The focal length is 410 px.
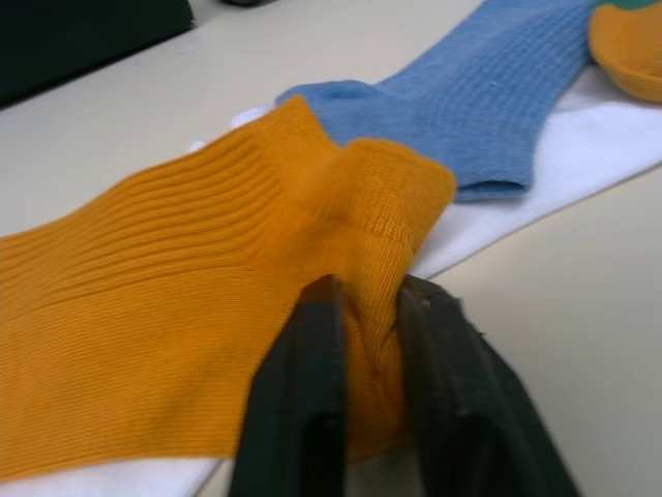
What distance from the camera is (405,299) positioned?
0.084 m

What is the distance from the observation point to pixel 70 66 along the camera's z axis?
282 mm

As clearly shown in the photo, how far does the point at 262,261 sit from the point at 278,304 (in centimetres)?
1.5

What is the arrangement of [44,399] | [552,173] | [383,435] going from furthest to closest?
[552,173], [44,399], [383,435]

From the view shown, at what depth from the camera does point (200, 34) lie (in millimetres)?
327

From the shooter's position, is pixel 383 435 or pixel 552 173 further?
pixel 552 173

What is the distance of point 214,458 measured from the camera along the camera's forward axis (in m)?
0.088

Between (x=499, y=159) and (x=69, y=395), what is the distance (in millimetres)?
132

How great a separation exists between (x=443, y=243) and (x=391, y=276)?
0.032 metres

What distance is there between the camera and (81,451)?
91 millimetres

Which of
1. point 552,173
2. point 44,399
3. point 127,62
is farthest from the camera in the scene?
point 127,62

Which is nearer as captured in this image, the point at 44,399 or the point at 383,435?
the point at 383,435

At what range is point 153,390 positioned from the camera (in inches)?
3.72

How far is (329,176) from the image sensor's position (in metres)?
0.101

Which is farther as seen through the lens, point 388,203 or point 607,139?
point 607,139

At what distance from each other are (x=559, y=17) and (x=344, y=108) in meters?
0.099

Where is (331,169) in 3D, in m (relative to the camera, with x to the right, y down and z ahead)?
(0.001, -0.019, 0.101)

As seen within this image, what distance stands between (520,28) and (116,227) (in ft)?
0.552

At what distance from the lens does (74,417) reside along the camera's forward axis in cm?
9.6

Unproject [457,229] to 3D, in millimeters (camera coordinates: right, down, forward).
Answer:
(37, -5, 119)

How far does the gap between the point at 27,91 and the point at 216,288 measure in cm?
26.4

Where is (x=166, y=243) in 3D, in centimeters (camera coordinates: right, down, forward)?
(-4.6, -0.1, 11.7)

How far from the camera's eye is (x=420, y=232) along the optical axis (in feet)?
0.321
